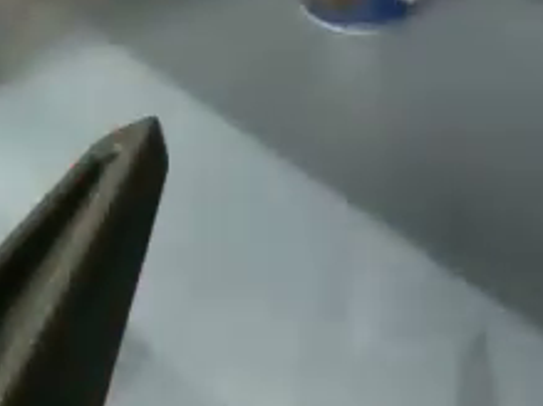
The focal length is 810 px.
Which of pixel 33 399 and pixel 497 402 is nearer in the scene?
pixel 33 399

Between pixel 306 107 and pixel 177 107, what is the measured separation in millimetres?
63

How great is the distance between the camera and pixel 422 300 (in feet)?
1.092

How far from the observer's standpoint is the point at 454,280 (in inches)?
13.17

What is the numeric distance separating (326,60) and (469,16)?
7.9cm

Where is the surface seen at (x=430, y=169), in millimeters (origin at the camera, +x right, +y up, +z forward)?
(73, 15, 367)

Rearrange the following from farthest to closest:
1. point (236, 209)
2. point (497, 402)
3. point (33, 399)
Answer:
point (236, 209), point (497, 402), point (33, 399)

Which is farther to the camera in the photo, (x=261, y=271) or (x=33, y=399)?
(x=261, y=271)

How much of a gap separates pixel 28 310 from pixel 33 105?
0.353 metres

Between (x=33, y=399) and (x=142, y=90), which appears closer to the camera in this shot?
(x=33, y=399)

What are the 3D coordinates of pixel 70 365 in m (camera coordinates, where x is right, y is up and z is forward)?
(-0.021, -0.018, 0.095)

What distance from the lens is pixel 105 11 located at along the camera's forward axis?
0.461 m

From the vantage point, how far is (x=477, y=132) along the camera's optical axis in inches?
14.68

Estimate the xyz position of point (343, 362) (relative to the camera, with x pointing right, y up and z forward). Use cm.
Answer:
(3.0, -6.4, 32.6)

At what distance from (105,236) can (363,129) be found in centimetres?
29.1

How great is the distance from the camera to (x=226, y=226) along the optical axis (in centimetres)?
37.0

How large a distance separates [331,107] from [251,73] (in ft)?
0.158

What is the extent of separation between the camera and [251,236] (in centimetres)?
36.5

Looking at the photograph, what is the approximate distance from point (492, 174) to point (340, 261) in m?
0.080

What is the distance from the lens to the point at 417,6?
1.383ft

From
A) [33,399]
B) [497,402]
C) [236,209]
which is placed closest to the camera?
[33,399]

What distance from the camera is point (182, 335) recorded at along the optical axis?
0.346 m

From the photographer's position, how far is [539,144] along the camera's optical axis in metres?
0.362
